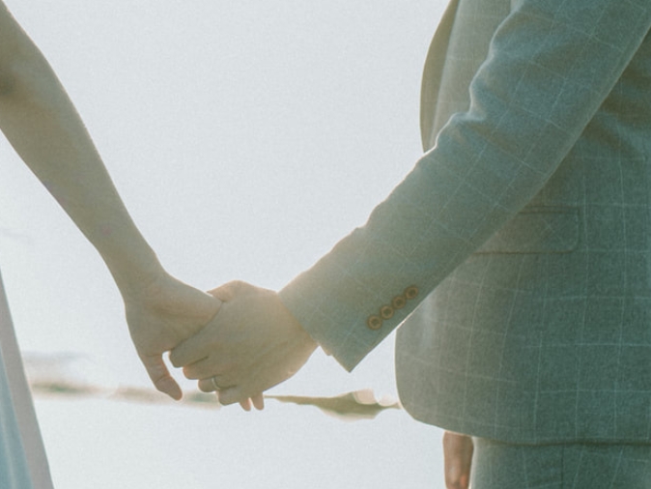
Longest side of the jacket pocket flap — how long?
The object referred to as the jacket pocket flap is roughly 0.14 m long.

